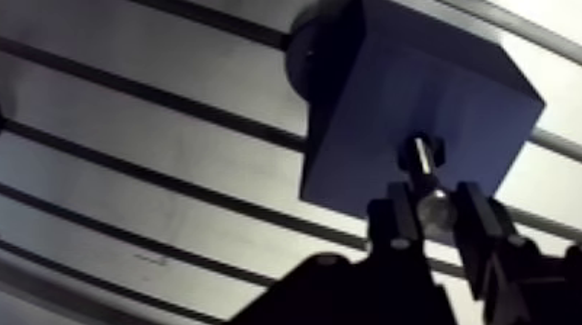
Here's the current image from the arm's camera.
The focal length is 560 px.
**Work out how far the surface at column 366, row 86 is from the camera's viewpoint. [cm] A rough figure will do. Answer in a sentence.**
The distance between the lens and the surface at column 366, row 86 is 20 centimetres.

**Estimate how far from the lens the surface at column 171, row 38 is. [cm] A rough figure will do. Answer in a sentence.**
Measured from the camera, the surface at column 171, row 38 is 27 centimetres away.

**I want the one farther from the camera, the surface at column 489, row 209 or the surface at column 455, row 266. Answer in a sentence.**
Of the surface at column 489, row 209 and the surface at column 455, row 266, the one with the larger depth is the surface at column 455, row 266.

